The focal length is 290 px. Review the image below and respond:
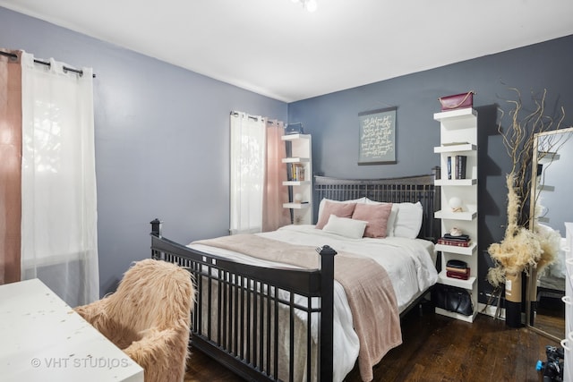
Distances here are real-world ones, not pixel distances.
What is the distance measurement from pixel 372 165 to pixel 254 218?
1678mm

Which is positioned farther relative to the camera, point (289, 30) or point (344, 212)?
point (344, 212)

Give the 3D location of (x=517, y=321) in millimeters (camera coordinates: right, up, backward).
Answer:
(2048, -1157, -2576)

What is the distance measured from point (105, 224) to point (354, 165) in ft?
9.53

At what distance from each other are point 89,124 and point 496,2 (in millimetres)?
3228

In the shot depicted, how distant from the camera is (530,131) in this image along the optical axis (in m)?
2.68

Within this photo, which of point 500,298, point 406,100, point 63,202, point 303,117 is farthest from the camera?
point 303,117

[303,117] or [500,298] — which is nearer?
[500,298]

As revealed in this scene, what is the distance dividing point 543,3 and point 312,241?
253 cm

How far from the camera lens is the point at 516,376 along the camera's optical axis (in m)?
1.92

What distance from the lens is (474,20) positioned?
7.43ft

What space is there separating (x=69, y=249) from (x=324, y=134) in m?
3.21

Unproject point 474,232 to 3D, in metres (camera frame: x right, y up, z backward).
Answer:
(1.87, -0.41, -2.89)

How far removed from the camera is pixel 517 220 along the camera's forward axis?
2631 mm

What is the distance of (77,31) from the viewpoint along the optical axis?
7.99 feet

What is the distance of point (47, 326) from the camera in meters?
1.05

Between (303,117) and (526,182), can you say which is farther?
(303,117)

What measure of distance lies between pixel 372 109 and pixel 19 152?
3491mm

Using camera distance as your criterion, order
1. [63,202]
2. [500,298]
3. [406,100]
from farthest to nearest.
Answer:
[406,100] → [500,298] → [63,202]

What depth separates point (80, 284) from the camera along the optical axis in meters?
2.38

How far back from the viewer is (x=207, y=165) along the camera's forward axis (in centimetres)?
343

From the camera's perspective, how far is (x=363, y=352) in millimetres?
1621

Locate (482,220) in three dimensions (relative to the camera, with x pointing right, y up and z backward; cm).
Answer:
(197, -30, -293)
